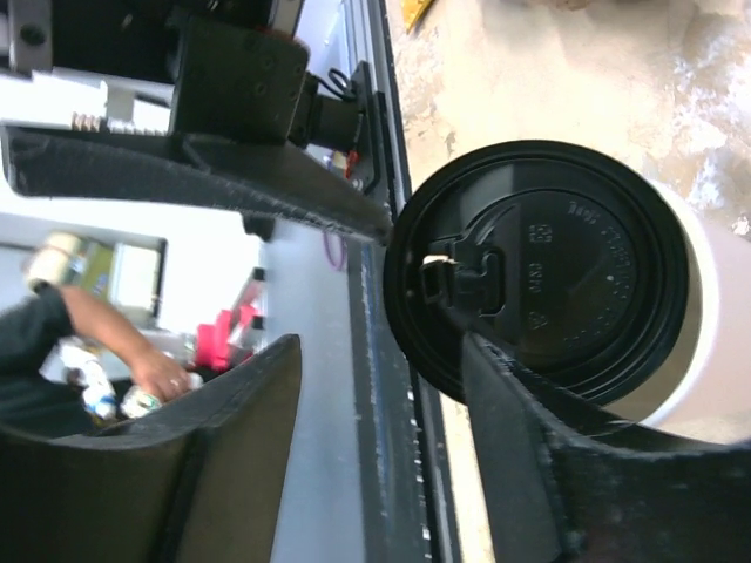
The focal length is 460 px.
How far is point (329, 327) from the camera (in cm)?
61.0
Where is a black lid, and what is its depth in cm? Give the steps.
Position in the image: (554, 246)
Edges: (385, 267), (687, 274)
Apparent span = sqrt((687 - 385)^2 + (274 - 267)^2) = 302 px
Real span: about 9.1 cm
Distance from the camera = focal length * real span / apparent span = 460 * 9.1 / 302 = 13.9 cm
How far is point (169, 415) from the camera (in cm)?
8.1
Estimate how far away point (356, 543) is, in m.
0.47
